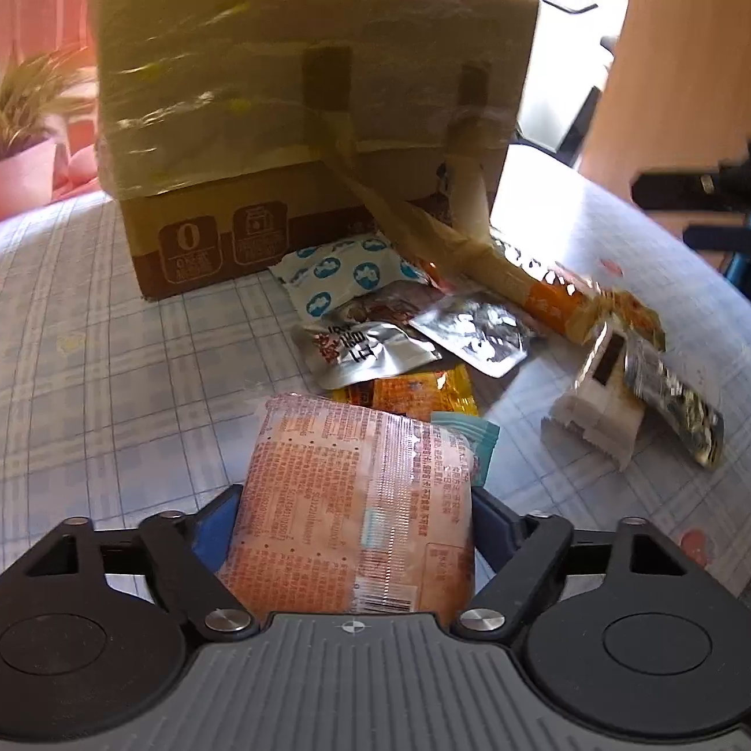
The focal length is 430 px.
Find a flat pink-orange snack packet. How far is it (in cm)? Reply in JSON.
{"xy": [357, 474], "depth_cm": 12.2}
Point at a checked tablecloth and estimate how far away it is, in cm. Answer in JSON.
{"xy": [45, 376], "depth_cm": 20.8}
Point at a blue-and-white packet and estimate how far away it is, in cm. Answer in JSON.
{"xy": [345, 278], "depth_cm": 24.0}
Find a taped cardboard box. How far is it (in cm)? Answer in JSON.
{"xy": [300, 118], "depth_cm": 20.3}
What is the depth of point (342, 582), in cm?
10.5
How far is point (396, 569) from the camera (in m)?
0.108
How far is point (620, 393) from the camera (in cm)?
21.2
